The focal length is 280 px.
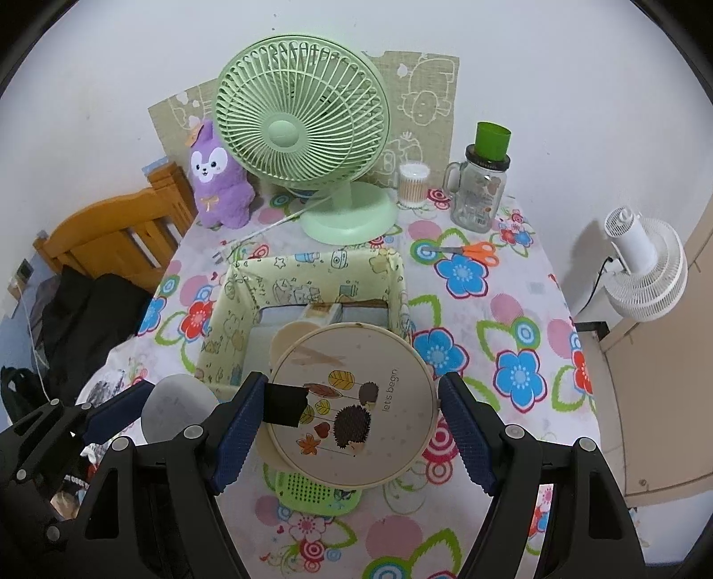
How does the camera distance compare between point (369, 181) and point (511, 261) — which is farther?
point (369, 181)

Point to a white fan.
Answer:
[642,267]

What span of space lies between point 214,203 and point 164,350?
0.910 ft

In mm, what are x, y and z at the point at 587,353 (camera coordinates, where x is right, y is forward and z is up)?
(1164, 987, -242)

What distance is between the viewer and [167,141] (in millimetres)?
407

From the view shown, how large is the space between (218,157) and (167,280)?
0.800 ft

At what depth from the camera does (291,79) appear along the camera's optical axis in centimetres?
19.2

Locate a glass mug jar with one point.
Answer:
[481,187]

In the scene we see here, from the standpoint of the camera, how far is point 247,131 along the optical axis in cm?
24.8

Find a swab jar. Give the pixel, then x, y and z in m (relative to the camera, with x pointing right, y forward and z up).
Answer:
(412,183), at (0.101, 0.435, 0.211)

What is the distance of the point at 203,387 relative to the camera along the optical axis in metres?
0.124

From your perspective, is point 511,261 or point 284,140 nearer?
point 284,140

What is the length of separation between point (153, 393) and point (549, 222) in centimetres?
79.7

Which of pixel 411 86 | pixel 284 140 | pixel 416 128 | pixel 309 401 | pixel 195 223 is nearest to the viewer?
pixel 309 401

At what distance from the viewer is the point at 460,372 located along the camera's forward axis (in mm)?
304

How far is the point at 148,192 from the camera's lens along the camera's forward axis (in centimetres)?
46.1

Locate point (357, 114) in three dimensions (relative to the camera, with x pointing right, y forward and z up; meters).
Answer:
(0.003, 0.228, 0.191)

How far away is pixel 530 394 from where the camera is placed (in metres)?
0.275

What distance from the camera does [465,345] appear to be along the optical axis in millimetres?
322

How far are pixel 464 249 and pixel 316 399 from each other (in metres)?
0.381
